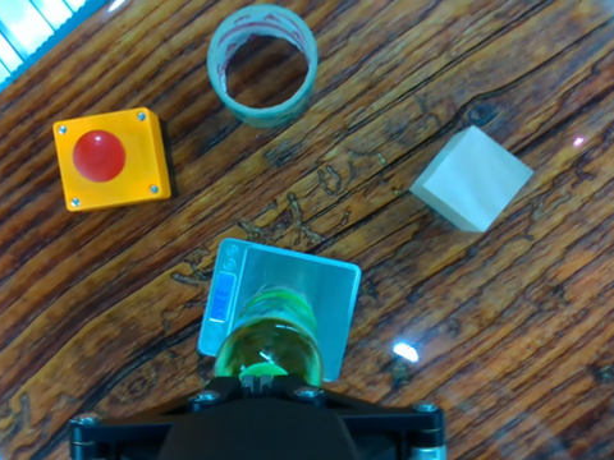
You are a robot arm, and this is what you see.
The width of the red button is 37mm.
